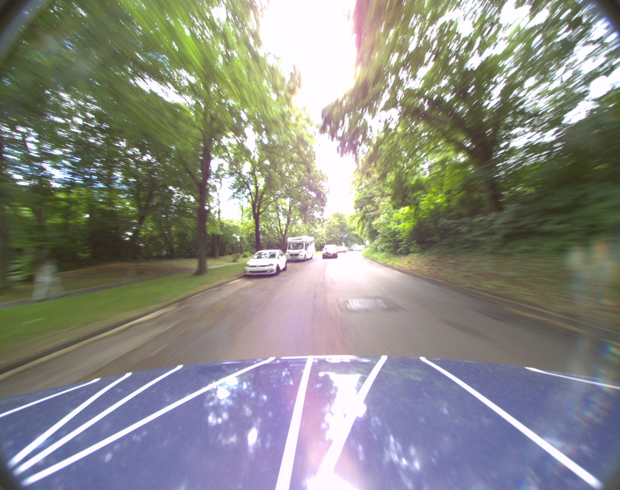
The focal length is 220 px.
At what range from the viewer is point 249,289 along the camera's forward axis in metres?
8.97

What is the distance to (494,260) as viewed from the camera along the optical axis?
7800 millimetres

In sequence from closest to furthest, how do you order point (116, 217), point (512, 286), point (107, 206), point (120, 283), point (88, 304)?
point (512, 286) → point (88, 304) → point (120, 283) → point (107, 206) → point (116, 217)

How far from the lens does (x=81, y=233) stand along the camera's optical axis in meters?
19.2

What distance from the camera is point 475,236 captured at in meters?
9.11

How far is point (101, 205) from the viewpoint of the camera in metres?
18.2

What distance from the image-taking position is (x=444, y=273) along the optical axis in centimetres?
894

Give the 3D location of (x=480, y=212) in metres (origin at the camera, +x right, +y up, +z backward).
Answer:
(8.66, 1.79, -11.16)

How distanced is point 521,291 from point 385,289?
12.2 feet

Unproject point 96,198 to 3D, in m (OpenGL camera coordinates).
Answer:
(-18.92, 4.27, -19.19)

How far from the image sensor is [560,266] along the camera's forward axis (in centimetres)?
566

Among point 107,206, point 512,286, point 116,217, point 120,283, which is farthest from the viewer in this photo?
point 116,217

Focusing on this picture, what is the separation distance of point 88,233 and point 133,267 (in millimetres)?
4045

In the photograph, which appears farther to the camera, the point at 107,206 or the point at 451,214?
the point at 107,206

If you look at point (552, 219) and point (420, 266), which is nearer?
point (552, 219)

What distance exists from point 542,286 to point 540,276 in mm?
594

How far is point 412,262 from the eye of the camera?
12786 millimetres

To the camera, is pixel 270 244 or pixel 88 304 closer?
pixel 88 304

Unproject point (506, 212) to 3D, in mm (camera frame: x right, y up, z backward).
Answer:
(8213, 1485, -9172)

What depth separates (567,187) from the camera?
295 inches

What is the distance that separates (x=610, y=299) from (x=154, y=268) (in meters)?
23.9

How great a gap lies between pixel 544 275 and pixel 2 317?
48.3 feet

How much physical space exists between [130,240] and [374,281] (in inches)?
1010
